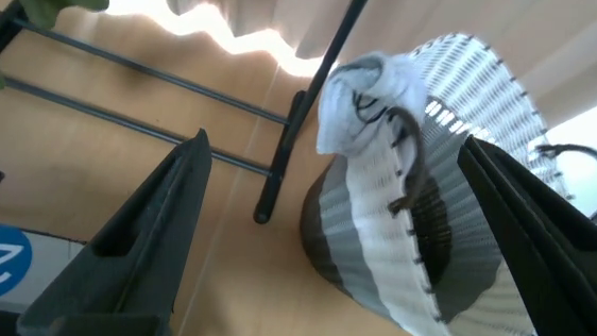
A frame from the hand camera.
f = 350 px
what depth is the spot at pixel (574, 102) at approximately 38.9in
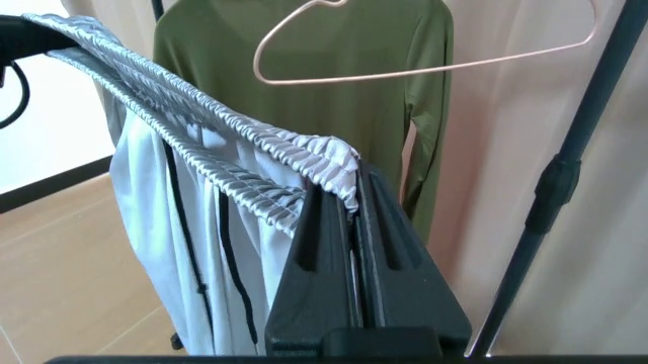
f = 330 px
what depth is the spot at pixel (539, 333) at approximately 31.7in
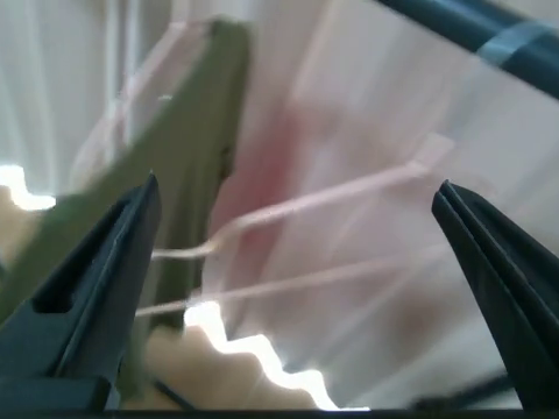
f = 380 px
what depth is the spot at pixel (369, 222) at approximately 24.7in
